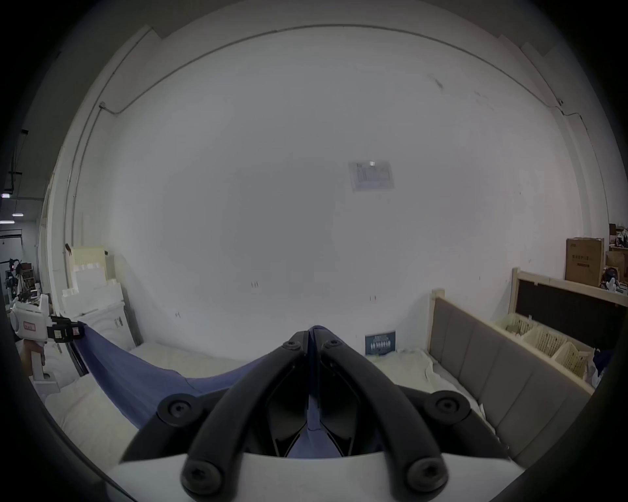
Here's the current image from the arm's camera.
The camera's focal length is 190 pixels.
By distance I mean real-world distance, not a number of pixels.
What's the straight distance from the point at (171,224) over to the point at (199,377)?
958 millimetres.
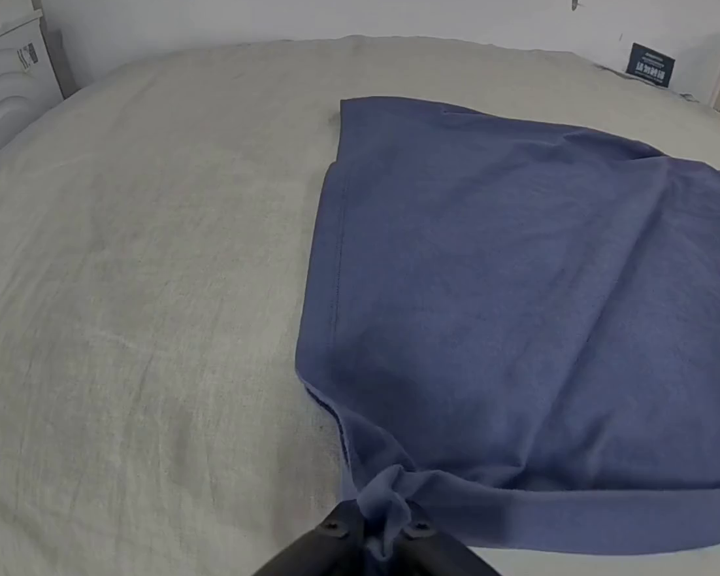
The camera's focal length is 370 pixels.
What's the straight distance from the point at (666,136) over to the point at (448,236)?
524 millimetres.
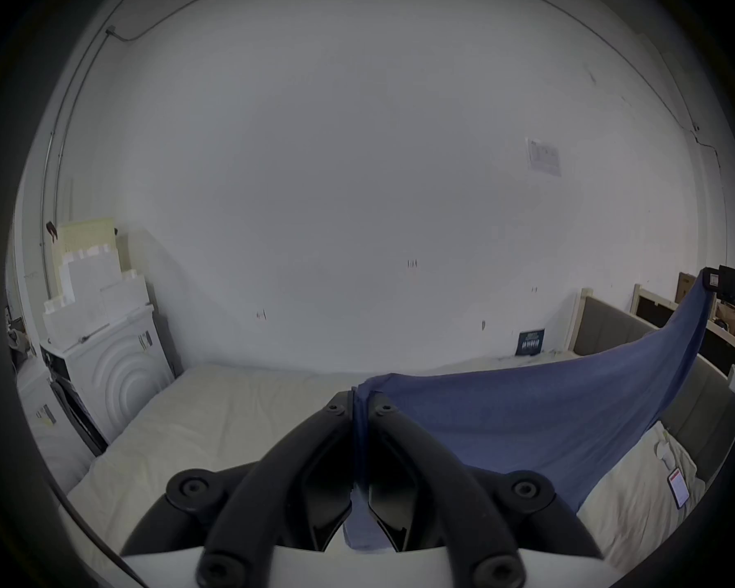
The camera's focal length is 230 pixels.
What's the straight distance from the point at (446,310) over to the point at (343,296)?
433 millimetres.
